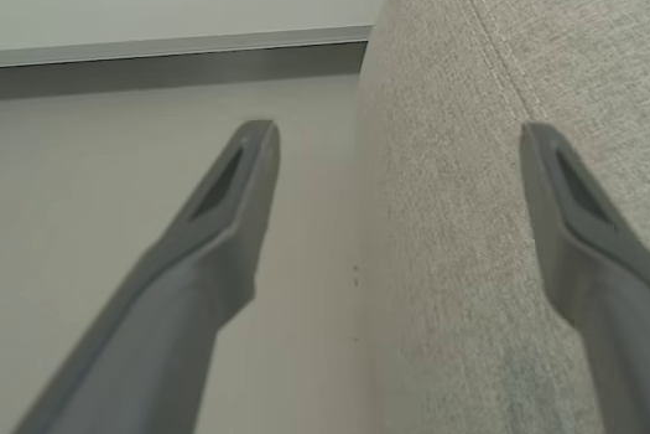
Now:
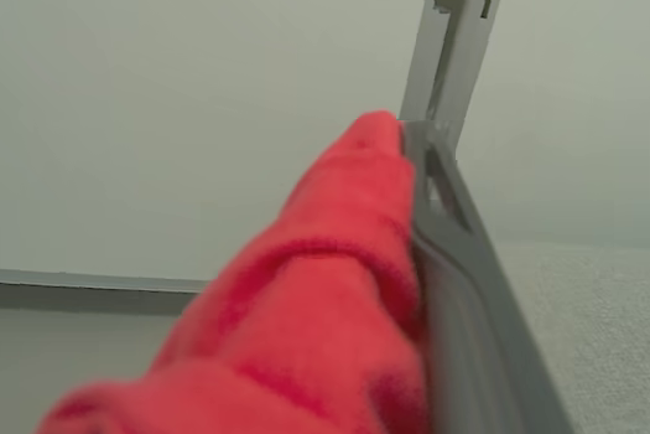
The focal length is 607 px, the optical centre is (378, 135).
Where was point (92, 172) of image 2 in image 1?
out of view
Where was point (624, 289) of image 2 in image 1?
out of view
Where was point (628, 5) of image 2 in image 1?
out of view
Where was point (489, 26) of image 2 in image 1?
out of view
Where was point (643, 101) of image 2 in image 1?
out of view
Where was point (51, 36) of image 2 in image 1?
out of view
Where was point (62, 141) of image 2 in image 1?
out of view
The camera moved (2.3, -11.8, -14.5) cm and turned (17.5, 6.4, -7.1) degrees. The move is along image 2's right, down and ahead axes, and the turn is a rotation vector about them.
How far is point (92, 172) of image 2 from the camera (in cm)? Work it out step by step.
In image 1: out of view, so can't triangulate
Depth by eye ≈ 70.1 cm
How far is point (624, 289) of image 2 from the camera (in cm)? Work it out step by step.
In image 1: out of view, so can't triangulate
Depth by eye ≈ 44.1 cm
